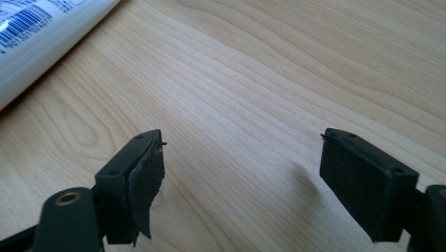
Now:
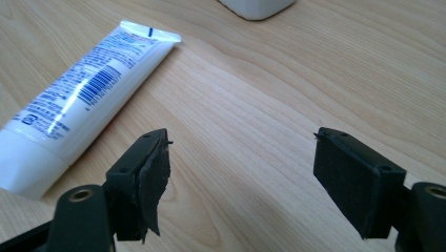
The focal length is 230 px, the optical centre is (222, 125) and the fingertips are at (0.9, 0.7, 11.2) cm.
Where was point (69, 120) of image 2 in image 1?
out of view
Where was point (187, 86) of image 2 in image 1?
[138, 38]
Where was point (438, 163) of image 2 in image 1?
[412, 113]
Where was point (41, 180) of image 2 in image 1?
out of view
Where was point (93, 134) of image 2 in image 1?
[15, 86]
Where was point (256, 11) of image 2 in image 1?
out of view
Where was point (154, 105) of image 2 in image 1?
[98, 58]
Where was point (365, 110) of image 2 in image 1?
[335, 60]
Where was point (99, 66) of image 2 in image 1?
[23, 4]
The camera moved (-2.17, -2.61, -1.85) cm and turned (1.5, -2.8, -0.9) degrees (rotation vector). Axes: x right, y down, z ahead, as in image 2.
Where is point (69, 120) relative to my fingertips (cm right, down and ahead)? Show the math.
Same point in image 1: out of view, so can't triangulate
Depth by eye: about 13.4 cm
Right of the camera = (x - centre x) * depth / focal length = (69 - 222) * 13.4 / 230 = -8.9 cm
Down from the camera = (y - centre y) * depth / focal length = (120 - 125) * 13.4 / 230 = -0.3 cm
From the fingertips = (right, down, depth) - fingertips = (-8.9, -0.3, 13.4) - (0.9, 0.7, 11.2) = (-9.8, -1.0, 2.2) cm
Is that point where the fingertips would close? no
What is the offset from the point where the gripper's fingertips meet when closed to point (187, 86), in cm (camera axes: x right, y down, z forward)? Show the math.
Same point in image 1: (138, 38)
Lens distortion: small
Without the rotation = (138, 38) rotated by (-1.5, 2.8, 0.9) degrees = (153, 45)
Disparity in y = 45 - 86 = -41 px
Pixels from centre = 45 - 125 = -80 px
Depth = (focal length * move down - pixels from centre * move ahead) / disparity = (230 * (-2.61) - (-80) * (-1.85)) / (-41) = (-600.3 - 148) / (-41) = -748.3 / (-41) = 18.3 cm
Right of the camera = (x - centre x) * depth / focal length = (187 - 222) * 18.3 / 230 = -2.8 cm
Down from the camera = (y - centre y) * depth / focal length = (86 - 125) * 18.3 / 230 = -3.1 cm
From the fingertips = (right, down, depth) - fingertips = (-2.8, -3.1, 18.3) - (0.9, 0.7, 11.2) = (-3.7, -3.8, 7.1) cm
Is that point where the fingertips would close? no
